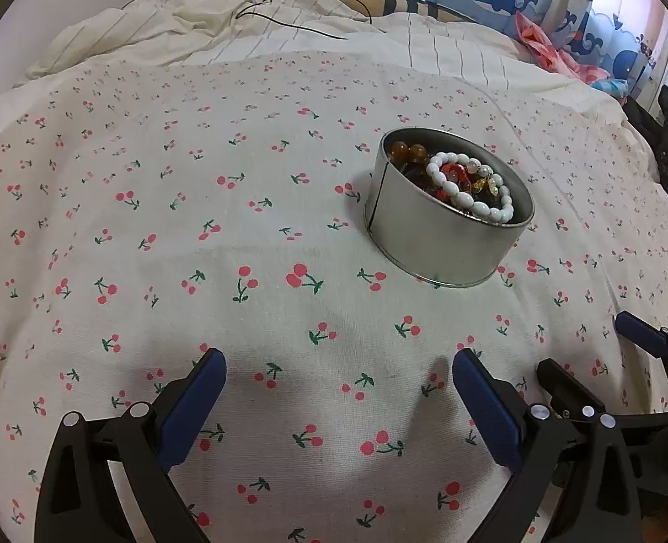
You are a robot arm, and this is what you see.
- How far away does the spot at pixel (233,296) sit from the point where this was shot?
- roughly 12.6 cm
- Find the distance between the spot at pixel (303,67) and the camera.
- roughly 29.4 cm
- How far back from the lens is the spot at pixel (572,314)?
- roughly 13.1 cm
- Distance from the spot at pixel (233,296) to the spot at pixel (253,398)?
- roughly 4.8 cm
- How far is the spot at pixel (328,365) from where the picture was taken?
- roughly 11.5 cm
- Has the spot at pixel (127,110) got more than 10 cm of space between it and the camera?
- yes
